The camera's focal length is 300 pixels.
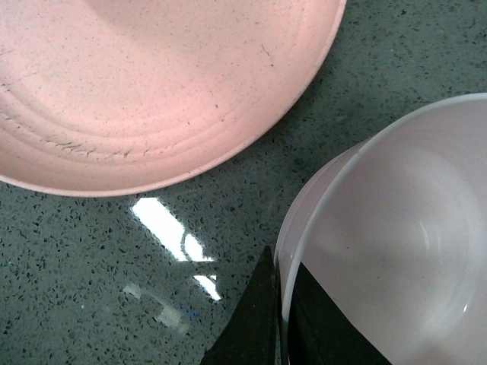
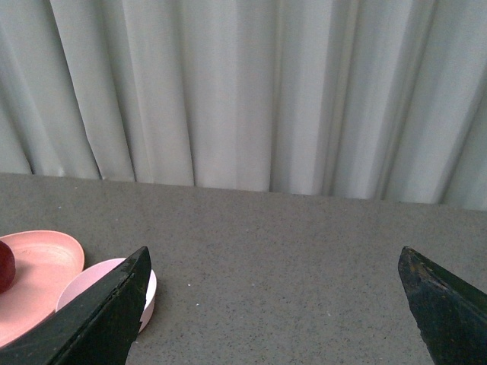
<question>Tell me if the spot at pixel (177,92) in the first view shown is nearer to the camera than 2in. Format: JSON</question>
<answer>{"answer": false}</answer>
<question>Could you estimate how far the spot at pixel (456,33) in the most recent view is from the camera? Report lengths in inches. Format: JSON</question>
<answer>{"answer_in": 20.0}</answer>
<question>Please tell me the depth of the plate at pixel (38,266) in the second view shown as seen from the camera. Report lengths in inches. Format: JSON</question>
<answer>{"answer_in": 19.0}</answer>
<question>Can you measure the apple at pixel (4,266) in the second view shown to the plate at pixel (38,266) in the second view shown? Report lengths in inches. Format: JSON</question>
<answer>{"answer_in": 2.0}</answer>
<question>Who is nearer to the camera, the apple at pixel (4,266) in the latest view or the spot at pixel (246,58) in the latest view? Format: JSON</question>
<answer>{"answer": "apple at pixel (4,266) in the latest view"}</answer>
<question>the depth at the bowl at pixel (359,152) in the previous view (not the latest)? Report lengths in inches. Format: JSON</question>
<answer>{"answer_in": 3.0}</answer>
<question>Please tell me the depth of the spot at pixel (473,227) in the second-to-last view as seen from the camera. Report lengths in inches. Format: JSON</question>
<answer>{"answer_in": 5.1}</answer>
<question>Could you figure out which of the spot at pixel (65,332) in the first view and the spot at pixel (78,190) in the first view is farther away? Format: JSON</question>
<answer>{"answer": "spot at pixel (65,332) in the first view"}</answer>
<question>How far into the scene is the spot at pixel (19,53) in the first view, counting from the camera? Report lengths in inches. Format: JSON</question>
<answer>{"answer_in": 6.2}</answer>
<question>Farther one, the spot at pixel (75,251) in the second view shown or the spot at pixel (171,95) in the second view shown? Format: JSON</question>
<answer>{"answer": "spot at pixel (171,95) in the second view shown"}</answer>
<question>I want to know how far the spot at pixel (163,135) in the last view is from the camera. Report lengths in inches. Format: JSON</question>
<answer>{"answer_in": 24.7}</answer>
